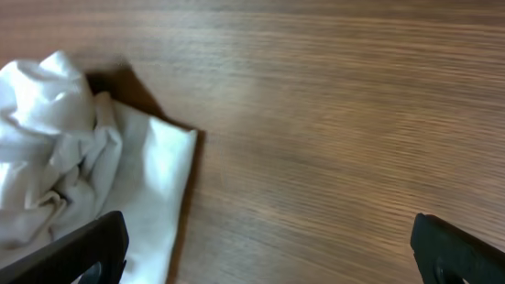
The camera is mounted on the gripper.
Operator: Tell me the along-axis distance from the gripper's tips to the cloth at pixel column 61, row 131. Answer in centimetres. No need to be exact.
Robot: 12 centimetres
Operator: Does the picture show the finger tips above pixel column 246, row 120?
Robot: no
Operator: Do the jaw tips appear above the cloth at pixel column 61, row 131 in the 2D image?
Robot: no
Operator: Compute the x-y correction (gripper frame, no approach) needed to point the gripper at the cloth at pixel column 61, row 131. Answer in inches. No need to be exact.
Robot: left by 6 inches / down by 1 inch
